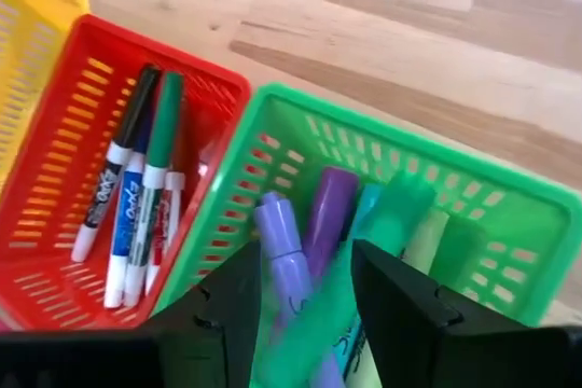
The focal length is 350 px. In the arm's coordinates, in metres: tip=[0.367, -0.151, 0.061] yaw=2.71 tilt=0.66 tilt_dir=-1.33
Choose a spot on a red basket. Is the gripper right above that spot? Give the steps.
Red basket: pixel (46, 289)
Where the gripper would land: (343, 250)
Offset right in the picture ≈ -0.163 m
Offset up in the picture ≈ -0.023 m
Picture right, in the arm's axes = (cos(yaw), sin(yaw)) = (cos(2.71), sin(2.71)) = (-0.908, 0.418)
Picture up, in the arm's axes = (-sin(yaw), cos(yaw)) = (-0.418, -0.908)
Move = offset right × picture right + offset up × picture up = -0.163 × (-0.908, 0.418) + (-0.023) × (-0.418, -0.908) = (0.158, -0.047) m
Target = tip + move = (0.367, -0.151) + (0.158, -0.047) = (0.525, -0.198) m
Length of the move = √(0.158² + (-0.047)²) = 0.165 m
Lined up (within 0.02 m)? 0.165 ≥ 0.02, so no
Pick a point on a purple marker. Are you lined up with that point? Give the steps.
Purple marker: pixel (336, 190)
Where the gripper would land: (343, 250)
Offset right in the picture ≈ -0.002 m
Offset up in the picture ≈ 0.024 m
Picture right, in the arm's axes = (cos(yaw), sin(yaw)) = (cos(2.71), sin(2.71)) = (-0.908, 0.418)
Picture up, in the arm's axes = (-sin(yaw), cos(yaw)) = (-0.418, -0.908)
Move = offset right × picture right + offset up × picture up = -0.002 × (-0.908, 0.418) + 0.024 × (-0.418, -0.908) = (-0.008, -0.023) m
Target = tip + move = (0.367, -0.151) + (-0.008, -0.023) = (0.359, -0.174) m
Length of the move = √((-0.008)² + (-0.023)²) = 0.024 m
Lined up (within 0.02 m)? 0.024 ≥ 0.02, so no
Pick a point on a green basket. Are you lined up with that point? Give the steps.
Green basket: pixel (518, 224)
Where the gripper would land: (343, 250)
Offset right in the picture ≈ 0.060 m
Offset up in the picture ≈ 0.009 m
Picture right, in the arm's axes = (cos(yaw), sin(yaw)) = (cos(2.71), sin(2.71)) = (-0.908, 0.418)
Picture up, in the arm's axes = (-sin(yaw), cos(yaw)) = (-0.418, -0.908)
Move = offset right × picture right + offset up × picture up = 0.060 × (-0.908, 0.418) + 0.009 × (-0.418, -0.908) = (-0.058, 0.017) m
Target = tip + move = (0.367, -0.151) + (-0.058, 0.017) = (0.309, -0.134) m
Length of the move = √((-0.058)² + 0.017²) = 0.060 m
Lined up (within 0.02 m)? 0.060 ≥ 0.02, so no
